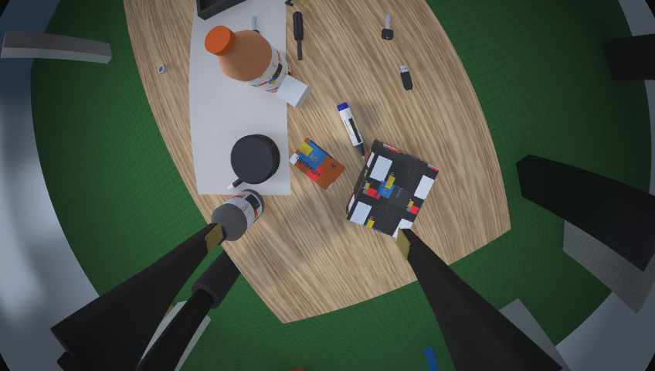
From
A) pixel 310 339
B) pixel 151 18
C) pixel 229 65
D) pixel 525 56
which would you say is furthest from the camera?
pixel 310 339

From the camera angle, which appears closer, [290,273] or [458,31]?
[290,273]

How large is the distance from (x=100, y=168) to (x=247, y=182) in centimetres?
233.0

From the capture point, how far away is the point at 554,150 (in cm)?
108.5

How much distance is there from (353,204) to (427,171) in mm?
125

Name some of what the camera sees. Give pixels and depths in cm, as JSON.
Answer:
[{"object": "card", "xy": [317, 164], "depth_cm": 39.7}, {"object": "marker", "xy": [351, 127], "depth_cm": 35.9}, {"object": "bottle", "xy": [248, 58], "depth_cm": 21.3}, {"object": "box", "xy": [389, 189], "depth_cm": 33.6}, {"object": "can", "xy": [255, 158], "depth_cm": 36.6}, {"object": "block", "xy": [293, 91], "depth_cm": 33.0}]

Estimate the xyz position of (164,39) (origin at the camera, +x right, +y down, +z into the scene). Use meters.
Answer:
(-0.369, -0.329, 0.349)

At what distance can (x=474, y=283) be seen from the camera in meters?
1.41

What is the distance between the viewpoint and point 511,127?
1098 mm

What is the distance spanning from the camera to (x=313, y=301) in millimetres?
482

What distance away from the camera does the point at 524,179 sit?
1102mm

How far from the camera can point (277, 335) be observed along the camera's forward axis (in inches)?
66.76

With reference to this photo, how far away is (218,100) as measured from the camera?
37.9cm

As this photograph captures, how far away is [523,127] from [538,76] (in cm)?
42.6

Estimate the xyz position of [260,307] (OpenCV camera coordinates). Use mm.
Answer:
(-537, 977, 1608)

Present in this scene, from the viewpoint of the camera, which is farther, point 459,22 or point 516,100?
point 516,100

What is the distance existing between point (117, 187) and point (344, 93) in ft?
7.33

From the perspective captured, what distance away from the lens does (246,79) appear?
244mm
